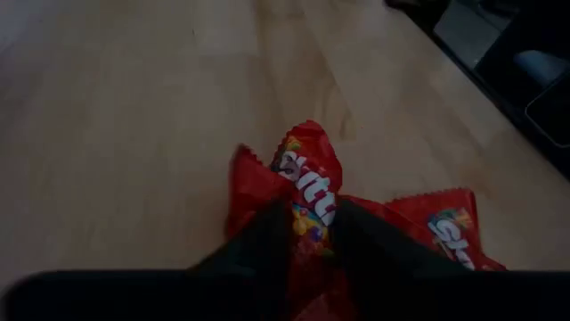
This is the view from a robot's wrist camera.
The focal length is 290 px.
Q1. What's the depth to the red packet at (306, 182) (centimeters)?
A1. about 10.5 centimeters

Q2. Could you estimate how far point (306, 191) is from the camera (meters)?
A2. about 0.103 meters

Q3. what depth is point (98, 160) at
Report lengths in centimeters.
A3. about 11.5 centimeters

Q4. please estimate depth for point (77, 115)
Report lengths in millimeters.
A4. about 126 millimeters

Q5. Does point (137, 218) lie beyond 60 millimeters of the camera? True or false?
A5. true

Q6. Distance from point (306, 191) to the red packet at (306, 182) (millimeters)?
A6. about 4 millimeters

